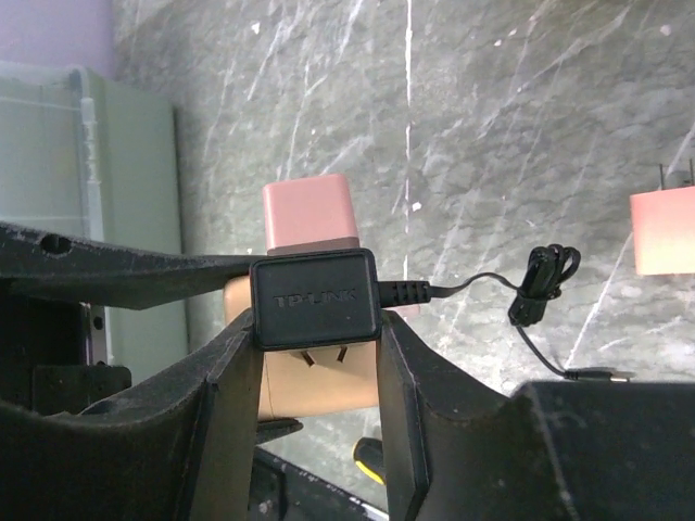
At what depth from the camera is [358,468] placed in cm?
41.2

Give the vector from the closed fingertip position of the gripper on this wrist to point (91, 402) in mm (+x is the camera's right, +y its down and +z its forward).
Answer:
(-95, 38, 36)

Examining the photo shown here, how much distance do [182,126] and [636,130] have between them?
0.473 meters

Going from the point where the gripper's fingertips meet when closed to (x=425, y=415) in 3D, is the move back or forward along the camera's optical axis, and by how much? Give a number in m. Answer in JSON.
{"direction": "back", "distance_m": 0.078}

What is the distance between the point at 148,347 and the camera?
527 millimetres

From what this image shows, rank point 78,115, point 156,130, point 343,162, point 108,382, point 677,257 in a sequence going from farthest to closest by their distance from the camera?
point 156,130 → point 78,115 → point 343,162 → point 677,257 → point 108,382

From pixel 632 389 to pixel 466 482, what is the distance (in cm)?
2.6

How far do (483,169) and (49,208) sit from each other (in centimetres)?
40.4

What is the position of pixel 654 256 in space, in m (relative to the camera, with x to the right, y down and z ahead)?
(0.154, -0.002, 0.237)

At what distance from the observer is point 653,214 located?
0.236 meters

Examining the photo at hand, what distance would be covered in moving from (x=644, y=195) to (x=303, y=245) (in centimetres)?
17.5

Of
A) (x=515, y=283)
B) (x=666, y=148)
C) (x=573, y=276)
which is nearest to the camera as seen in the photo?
(x=666, y=148)

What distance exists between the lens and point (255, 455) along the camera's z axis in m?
0.507

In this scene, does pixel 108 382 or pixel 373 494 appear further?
pixel 373 494

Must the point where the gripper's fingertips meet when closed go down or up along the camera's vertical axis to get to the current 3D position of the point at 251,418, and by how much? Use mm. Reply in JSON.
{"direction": "down", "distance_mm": 22}

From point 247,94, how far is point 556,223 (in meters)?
0.330

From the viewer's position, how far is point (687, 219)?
8.90 inches

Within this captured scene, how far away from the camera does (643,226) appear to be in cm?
23.9

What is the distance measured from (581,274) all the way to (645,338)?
48mm

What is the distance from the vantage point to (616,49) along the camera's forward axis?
0.865 ft

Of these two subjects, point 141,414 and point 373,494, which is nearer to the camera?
point 141,414

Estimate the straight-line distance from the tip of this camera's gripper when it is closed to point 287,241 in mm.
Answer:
66

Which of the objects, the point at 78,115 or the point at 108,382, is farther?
the point at 78,115

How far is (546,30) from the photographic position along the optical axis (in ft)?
0.942

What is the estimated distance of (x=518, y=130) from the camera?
0.992ft

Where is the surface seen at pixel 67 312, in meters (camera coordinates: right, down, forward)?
(-0.117, 0.022, 0.195)

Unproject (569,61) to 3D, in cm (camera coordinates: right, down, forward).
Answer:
(13.2, -11.9, 28.0)
